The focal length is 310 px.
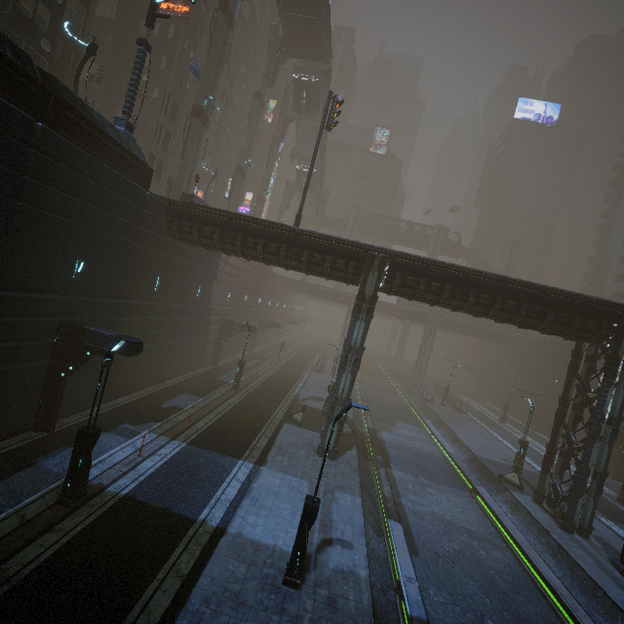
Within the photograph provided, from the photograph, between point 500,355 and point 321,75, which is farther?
point 500,355

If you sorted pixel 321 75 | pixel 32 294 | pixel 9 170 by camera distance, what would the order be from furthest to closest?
pixel 321 75 > pixel 32 294 > pixel 9 170

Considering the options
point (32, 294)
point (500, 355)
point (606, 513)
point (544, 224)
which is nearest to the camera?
point (32, 294)

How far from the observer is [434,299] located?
17.5 m

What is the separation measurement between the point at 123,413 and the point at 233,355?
21.7 metres

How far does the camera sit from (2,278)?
10.9 meters

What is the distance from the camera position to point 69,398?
15203 mm

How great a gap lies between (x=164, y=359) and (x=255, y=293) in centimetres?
1947

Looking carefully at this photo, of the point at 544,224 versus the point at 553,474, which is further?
the point at 544,224

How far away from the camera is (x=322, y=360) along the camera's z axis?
49375 mm

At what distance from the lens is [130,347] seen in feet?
42.6

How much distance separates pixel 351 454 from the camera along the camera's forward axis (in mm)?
19156

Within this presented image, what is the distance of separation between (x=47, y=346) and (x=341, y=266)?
1407cm

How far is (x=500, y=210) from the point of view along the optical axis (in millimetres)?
74000

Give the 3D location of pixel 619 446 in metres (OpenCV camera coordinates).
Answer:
(27.39, 11.94, 27.78)

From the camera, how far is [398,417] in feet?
111

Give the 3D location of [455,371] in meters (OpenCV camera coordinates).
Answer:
(32.06, 13.37, 69.56)

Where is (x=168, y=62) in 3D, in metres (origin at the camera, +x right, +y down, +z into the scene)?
(-13.37, -23.17, 29.02)

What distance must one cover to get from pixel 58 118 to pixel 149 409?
14524mm

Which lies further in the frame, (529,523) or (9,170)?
(529,523)

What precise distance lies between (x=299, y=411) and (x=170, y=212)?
15513mm

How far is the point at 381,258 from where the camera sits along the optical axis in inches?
695

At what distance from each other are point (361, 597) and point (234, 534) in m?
4.42
